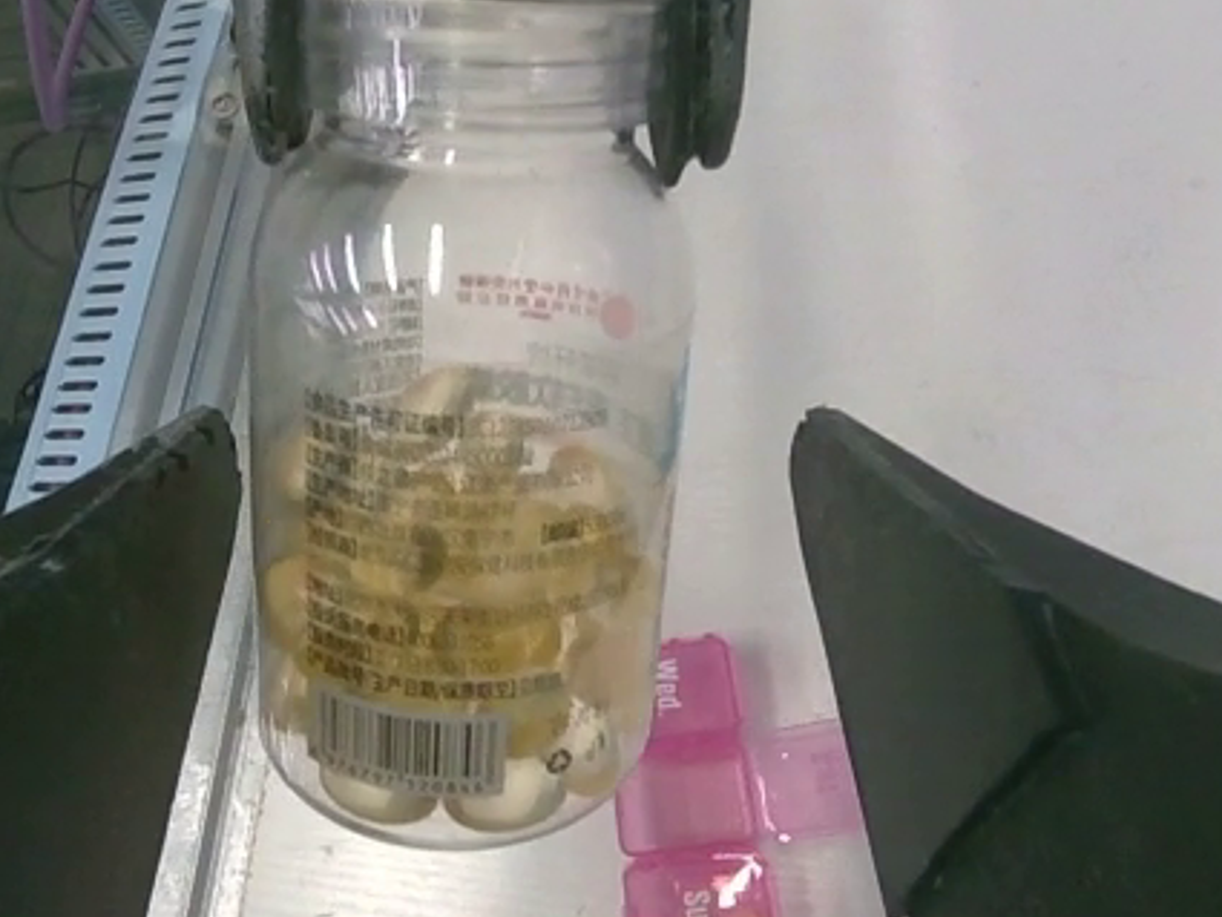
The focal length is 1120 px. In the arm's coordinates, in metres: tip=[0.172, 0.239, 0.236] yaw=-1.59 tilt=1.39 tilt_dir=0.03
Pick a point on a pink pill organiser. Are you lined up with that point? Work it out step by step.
Pink pill organiser: at (711, 794)
Going straight down, the gripper lands at: (517, 433)
Gap right in the picture ≈ 0.009 m
Gap up in the picture ≈ -0.027 m
Picture right, in the arm's axes = (cos(yaw), sin(yaw)) = (cos(-1.59), sin(-1.59)) = (-0.019, -1.000)
Picture up, in the arm's axes = (-sin(yaw), cos(yaw)) = (1.000, -0.019)
Move = gap right * picture right + gap up * picture up = 0.009 * (-0.019, -1.000) + (-0.027) * (1.000, -0.019) = (-0.027, -0.008) m
Target = tip + move = (0.172, 0.239) + (-0.027, -0.008) = (0.145, 0.231) m
Distance to move = sqrt((-0.027)^2 + (-0.008)^2) = 0.028 m
Lined up (within 0.02 m)? 0.028 >= 0.02, so no
